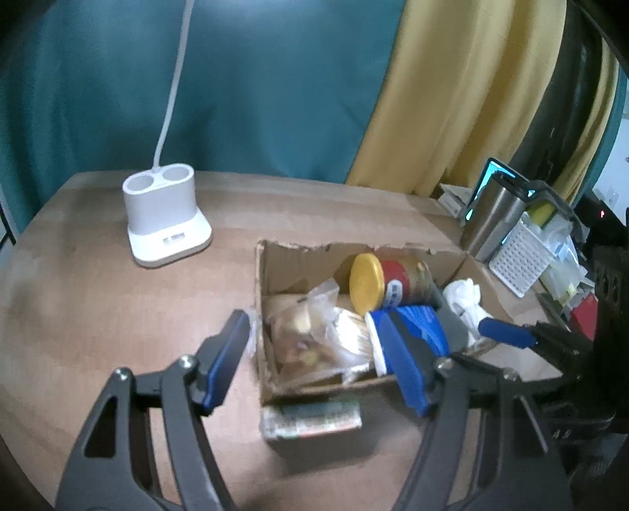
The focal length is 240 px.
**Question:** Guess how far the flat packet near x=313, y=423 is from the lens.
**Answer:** 0.122 m

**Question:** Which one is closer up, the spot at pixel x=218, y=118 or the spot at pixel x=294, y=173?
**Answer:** the spot at pixel x=218, y=118

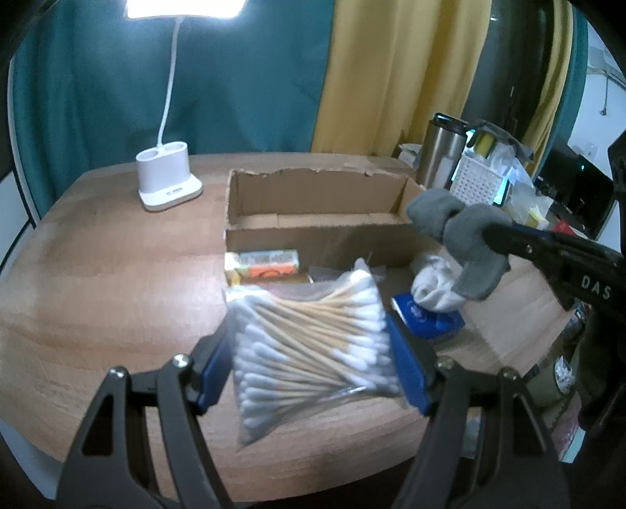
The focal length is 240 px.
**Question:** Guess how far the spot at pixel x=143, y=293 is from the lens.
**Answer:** 0.201 m

